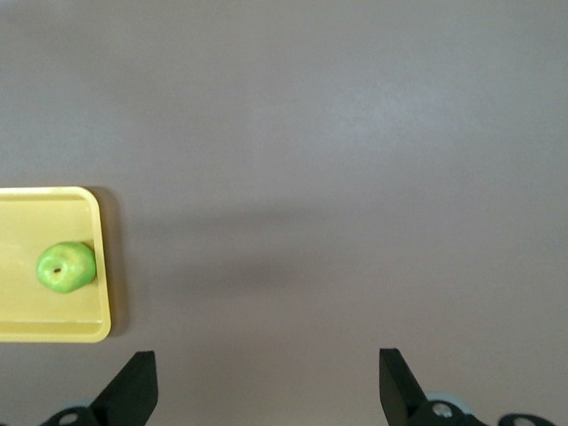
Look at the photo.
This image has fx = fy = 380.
Query: Can you tell how far the spot at pixel (23, 331) is from the camera, in cm? Write numbers in words.
Result: sixty-six centimetres
Query: Tell me the distance from the viewpoint to the spot at pixel (179, 250). [cm] Write numbers in words.
Result: sixty-three centimetres
Query: the depth at the spot at pixel (318, 134), in cm? Write numbers in words.
Result: fifty-eight centimetres
